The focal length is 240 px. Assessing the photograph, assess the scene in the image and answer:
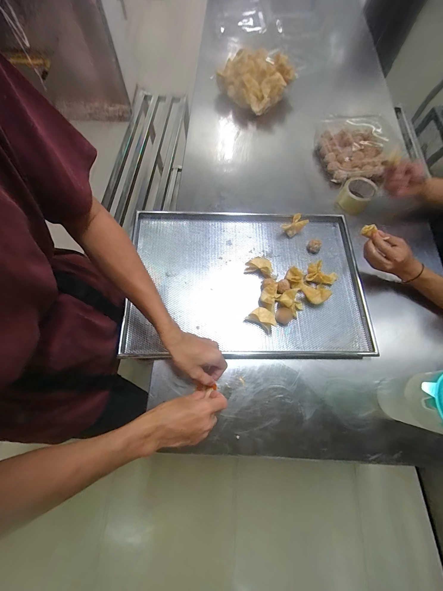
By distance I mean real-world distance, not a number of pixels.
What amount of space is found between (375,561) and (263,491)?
758 millimetres

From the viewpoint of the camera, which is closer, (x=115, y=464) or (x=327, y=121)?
(x=115, y=464)

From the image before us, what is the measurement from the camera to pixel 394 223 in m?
0.82

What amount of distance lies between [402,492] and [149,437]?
6.553 ft

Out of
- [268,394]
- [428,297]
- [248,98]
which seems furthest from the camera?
[248,98]

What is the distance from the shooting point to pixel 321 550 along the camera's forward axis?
151.4 centimetres

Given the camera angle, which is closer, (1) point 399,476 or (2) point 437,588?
(2) point 437,588

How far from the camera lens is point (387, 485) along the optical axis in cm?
159.4

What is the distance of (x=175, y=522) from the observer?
1.76m

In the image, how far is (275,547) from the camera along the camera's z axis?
158.8 centimetres

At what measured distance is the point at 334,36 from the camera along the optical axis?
5.284 ft

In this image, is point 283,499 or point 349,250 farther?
point 283,499

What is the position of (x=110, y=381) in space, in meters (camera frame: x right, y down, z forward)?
(-0.254, 0.198, 0.542)

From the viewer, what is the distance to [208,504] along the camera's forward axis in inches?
74.09

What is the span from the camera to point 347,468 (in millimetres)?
1772

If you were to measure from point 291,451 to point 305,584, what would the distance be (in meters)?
1.67

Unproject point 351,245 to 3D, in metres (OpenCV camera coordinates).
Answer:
(0.381, -0.146, 0.694)

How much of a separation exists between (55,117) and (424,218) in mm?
1003

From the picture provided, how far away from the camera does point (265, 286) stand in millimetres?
621

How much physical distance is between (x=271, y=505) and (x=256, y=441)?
1.82 meters

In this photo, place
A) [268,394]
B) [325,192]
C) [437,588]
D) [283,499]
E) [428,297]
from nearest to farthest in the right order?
[268,394]
[428,297]
[325,192]
[437,588]
[283,499]

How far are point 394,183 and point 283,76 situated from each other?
0.62 m

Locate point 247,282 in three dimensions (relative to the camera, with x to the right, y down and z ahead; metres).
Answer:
(0.072, -0.036, 0.647)
